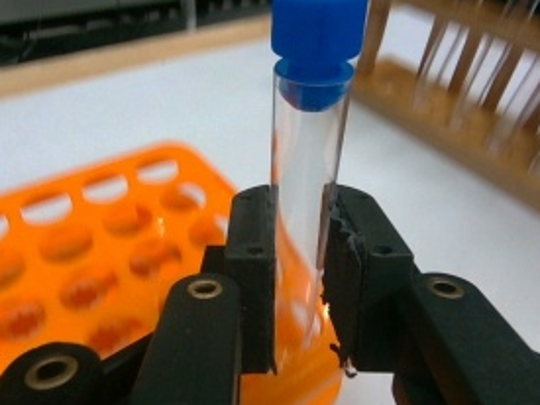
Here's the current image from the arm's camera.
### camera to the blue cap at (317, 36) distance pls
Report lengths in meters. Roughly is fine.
About 0.06 meters.

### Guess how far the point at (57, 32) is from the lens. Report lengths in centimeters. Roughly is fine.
The point at (57, 32) sits about 192 centimeters away.

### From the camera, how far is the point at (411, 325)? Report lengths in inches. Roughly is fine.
3 inches.

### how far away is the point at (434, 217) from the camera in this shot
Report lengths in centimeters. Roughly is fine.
Roughly 24 centimeters.

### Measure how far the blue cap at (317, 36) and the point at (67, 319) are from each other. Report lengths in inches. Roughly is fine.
The distance is about 4 inches.

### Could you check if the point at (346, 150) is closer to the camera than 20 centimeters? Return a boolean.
false

